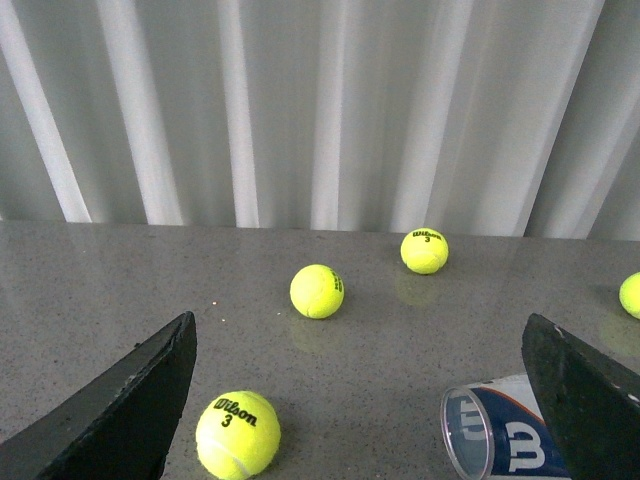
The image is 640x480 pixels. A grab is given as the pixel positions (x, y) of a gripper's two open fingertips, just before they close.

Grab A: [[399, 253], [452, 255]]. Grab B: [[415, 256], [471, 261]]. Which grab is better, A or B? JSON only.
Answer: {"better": "A", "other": "finger_hits_object"}

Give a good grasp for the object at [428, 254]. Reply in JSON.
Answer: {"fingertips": [[397, 253], [454, 254]]}

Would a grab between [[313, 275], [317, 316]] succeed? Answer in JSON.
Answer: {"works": true}

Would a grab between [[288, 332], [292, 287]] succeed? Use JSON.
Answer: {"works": false, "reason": "finger_hits_object"}

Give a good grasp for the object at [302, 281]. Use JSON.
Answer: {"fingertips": [[284, 291], [348, 298]]}

